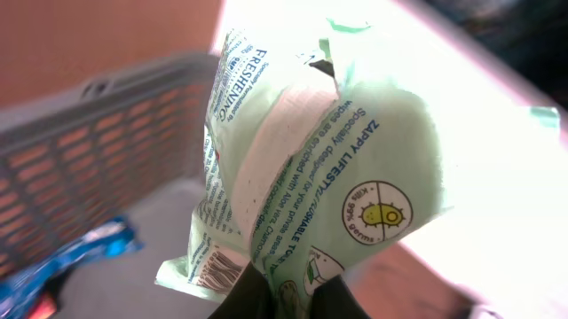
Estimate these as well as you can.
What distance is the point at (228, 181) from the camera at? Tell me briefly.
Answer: The camera is 88 mm from the point at (228, 181).
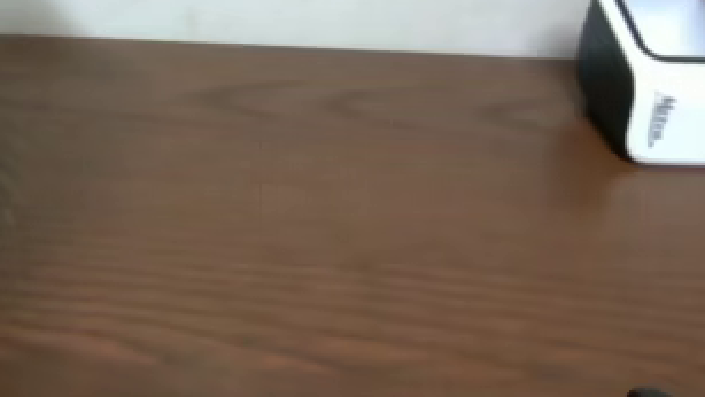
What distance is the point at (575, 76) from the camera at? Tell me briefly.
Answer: The camera is 609 mm from the point at (575, 76).
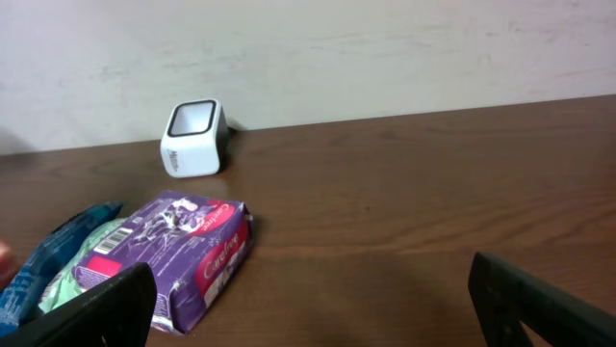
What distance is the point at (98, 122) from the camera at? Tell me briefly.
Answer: The camera is 630 mm from the point at (98, 122).
